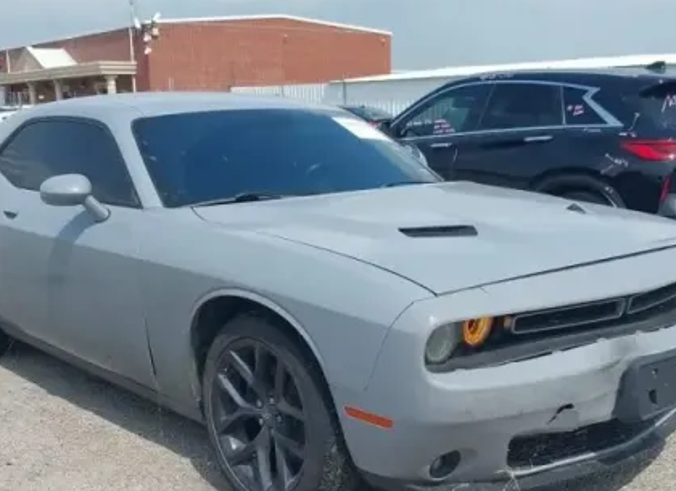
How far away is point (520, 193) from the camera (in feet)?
14.5

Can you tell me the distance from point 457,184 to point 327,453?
1.93 m

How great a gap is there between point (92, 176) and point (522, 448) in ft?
7.61

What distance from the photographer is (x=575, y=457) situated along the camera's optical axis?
3176mm

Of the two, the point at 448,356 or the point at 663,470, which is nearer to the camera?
the point at 448,356

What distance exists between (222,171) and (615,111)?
351 centimetres

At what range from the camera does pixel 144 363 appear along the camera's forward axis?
3.91m

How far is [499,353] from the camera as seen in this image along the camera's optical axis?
297 centimetres

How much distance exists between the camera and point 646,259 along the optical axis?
134 inches

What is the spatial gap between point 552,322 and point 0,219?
2984mm

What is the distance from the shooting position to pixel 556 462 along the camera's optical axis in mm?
3133

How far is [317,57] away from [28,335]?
5287cm

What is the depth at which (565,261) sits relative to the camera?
320 centimetres

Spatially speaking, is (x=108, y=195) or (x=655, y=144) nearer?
(x=108, y=195)

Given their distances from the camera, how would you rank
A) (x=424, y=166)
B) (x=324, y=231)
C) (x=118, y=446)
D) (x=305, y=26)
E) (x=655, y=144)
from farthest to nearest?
1. (x=305, y=26)
2. (x=655, y=144)
3. (x=424, y=166)
4. (x=118, y=446)
5. (x=324, y=231)

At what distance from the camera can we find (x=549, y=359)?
2.99 m

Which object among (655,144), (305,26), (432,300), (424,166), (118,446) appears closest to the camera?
(432,300)

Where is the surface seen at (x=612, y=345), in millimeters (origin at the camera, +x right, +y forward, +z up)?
(872, 3111, -317)

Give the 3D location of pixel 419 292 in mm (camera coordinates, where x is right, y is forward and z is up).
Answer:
(240, 2896, -138)

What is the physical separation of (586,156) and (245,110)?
2.98 meters

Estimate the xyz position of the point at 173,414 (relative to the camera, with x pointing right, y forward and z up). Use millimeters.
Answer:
(-757, 4496, -776)

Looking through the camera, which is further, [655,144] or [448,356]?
[655,144]

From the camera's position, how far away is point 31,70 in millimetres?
53267
